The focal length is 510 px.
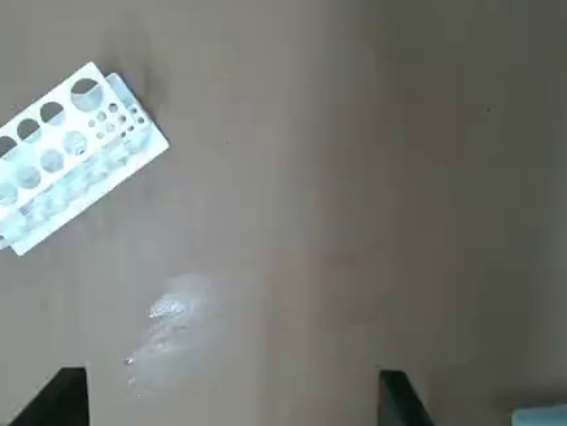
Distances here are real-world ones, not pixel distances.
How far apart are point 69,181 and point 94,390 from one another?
26.1 centimetres

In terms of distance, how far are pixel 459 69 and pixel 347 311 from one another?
306 millimetres

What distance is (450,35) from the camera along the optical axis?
1.847 ft

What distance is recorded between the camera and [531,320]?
62.5 cm

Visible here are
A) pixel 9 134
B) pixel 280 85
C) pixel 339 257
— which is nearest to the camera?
pixel 9 134

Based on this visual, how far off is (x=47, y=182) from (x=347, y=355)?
39.5 cm

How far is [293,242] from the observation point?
59.3 centimetres

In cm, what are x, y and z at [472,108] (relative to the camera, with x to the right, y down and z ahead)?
(21.4, -11.8, 57.7)

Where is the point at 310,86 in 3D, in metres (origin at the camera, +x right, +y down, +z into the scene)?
(0.030, -0.141, 0.564)

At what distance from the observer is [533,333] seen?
62.9 centimetres

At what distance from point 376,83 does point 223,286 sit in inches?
11.49

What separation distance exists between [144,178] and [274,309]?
21.7 centimetres

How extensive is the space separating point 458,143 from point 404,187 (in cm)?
7.9

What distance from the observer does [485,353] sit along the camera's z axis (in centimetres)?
63.0

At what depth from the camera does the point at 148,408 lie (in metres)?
0.618

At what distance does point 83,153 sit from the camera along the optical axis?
0.468 m

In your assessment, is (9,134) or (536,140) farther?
(536,140)

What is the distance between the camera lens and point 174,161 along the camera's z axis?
1.867ft

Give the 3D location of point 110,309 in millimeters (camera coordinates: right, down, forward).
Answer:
(-207, 116, 594)

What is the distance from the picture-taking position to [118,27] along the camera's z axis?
0.541m

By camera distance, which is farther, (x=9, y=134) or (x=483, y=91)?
(x=483, y=91)

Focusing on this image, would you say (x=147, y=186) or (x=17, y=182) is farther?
(x=147, y=186)

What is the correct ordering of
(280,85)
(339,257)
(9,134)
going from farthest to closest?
(339,257) → (280,85) → (9,134)
